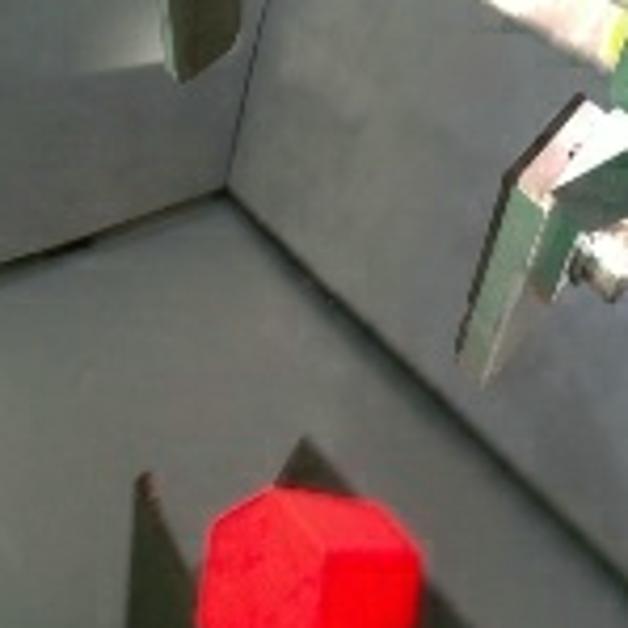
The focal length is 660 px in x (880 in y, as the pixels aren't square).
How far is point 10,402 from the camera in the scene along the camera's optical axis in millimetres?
349

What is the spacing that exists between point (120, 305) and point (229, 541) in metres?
0.228

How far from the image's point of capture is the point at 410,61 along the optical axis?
500mm

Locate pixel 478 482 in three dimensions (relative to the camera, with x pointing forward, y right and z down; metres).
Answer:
(0.397, 0.097, 0.075)

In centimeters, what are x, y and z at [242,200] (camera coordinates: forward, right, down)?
(51.7, -5.7, -6.7)

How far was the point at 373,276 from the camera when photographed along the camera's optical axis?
461 millimetres

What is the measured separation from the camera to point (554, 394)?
1.317ft

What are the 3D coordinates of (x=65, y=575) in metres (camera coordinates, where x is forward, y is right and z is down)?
(0.294, -0.113, 0.089)

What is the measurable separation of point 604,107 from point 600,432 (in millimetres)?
165

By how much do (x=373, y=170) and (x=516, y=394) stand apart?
159mm

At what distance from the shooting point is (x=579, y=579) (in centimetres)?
36.8

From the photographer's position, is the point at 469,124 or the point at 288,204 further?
the point at 288,204

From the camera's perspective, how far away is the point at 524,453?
39.7cm

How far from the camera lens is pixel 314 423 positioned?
0.395 m

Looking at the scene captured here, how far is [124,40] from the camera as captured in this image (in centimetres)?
47.2

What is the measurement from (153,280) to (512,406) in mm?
240

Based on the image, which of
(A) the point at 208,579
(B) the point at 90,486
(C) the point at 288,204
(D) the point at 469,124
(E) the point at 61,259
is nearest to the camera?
(A) the point at 208,579

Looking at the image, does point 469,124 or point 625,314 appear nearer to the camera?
point 625,314

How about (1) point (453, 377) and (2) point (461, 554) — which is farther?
(1) point (453, 377)

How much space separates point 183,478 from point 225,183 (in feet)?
0.754

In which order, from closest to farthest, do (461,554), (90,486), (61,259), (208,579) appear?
(208,579) < (90,486) < (461,554) < (61,259)

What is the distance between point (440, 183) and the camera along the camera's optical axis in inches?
18.26

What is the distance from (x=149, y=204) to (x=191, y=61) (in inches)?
13.29
